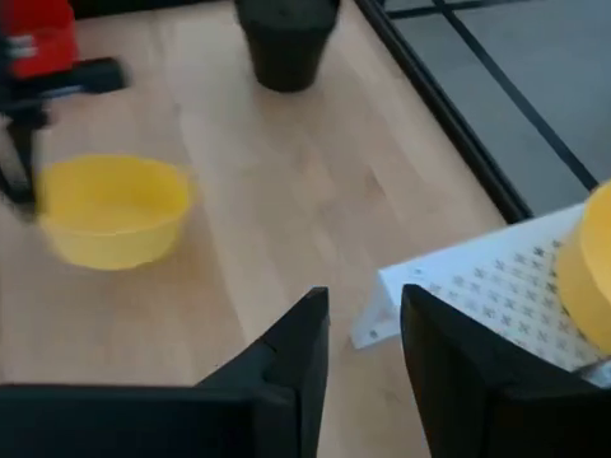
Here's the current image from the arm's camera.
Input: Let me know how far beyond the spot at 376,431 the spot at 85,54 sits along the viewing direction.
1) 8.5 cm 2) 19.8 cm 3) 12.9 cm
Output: 2) 19.8 cm
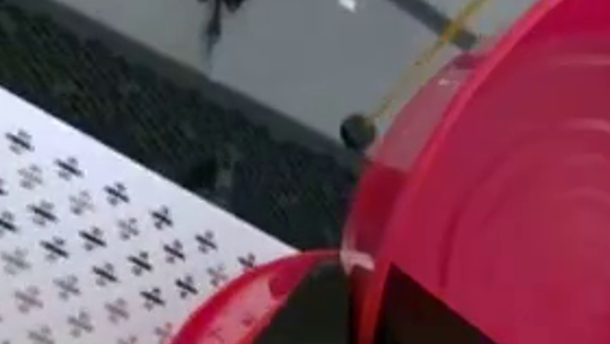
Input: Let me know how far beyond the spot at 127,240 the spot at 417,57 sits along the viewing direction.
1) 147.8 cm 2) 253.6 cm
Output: 1) 147.8 cm
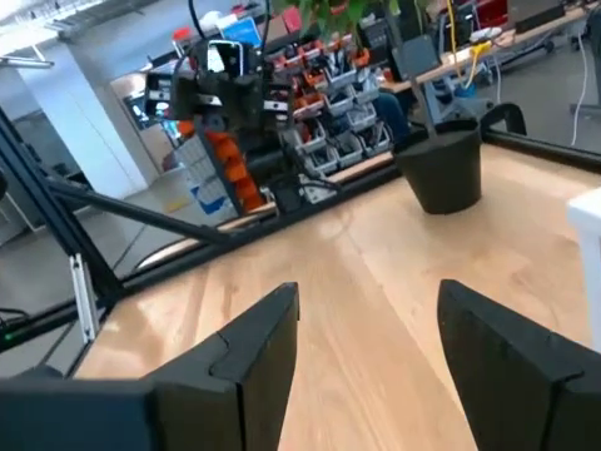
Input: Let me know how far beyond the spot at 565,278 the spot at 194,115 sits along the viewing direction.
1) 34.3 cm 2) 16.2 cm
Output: 2) 16.2 cm
